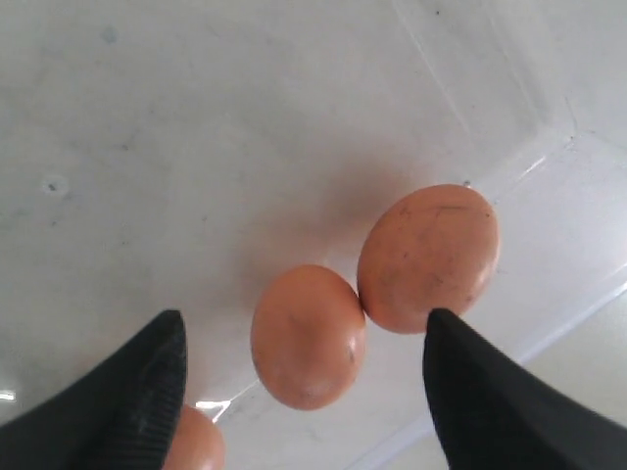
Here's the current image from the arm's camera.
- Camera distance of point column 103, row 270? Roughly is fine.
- 17 centimeters.
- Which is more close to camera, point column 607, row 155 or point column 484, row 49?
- Point column 484, row 49.
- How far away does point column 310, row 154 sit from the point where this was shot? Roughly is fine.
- 17 centimeters.
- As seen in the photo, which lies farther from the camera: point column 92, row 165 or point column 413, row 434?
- Point column 413, row 434.
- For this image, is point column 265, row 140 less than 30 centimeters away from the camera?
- Yep.
